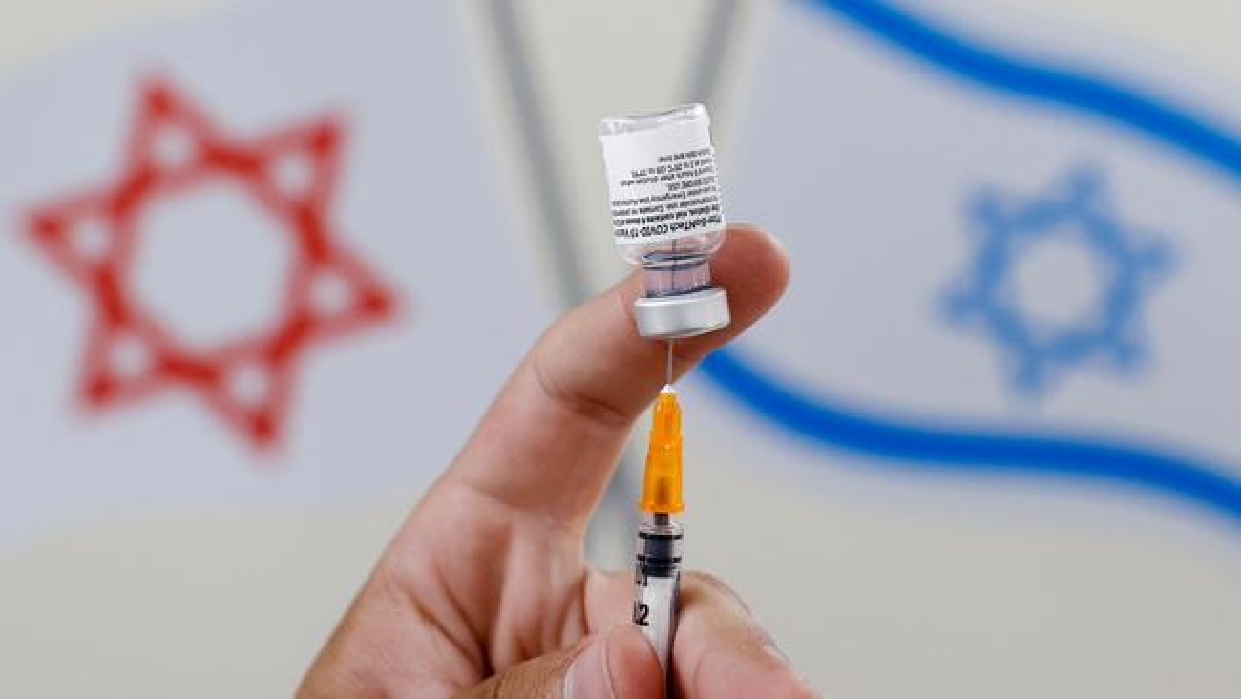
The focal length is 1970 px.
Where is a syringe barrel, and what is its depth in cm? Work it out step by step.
Pixel: (657, 583)
Edge pixels: (657, 514), (669, 680)
Apparent span = √((669 - 657)² + (680 - 514)²) = 166 px
Physical span ≈ 2.3 cm
Depth = focal length × physical span / apparent span = 1970 × 2.3 / 166 = 27.3 cm
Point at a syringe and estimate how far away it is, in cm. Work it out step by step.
Pixel: (661, 533)
Edge pixels: (669, 384), (669, 694)
Apparent span = 694 - 384 = 310 px
Physical span ≈ 4.3 cm
Depth = focal length × physical span / apparent span = 1970 × 4.3 / 310 = 27.3 cm
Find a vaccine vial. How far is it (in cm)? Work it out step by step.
Pixel: (667, 216)
Edge pixels: (652, 113), (686, 337)
Apparent span = √((686 - 652)² + (337 - 113)²) = 227 px
Physical span ≈ 3.0 cm
Depth = focal length × physical span / apparent span = 1970 × 3.0 / 227 = 26.0 cm
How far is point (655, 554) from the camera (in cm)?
27.4
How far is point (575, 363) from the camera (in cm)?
30.1
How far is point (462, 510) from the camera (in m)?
0.315
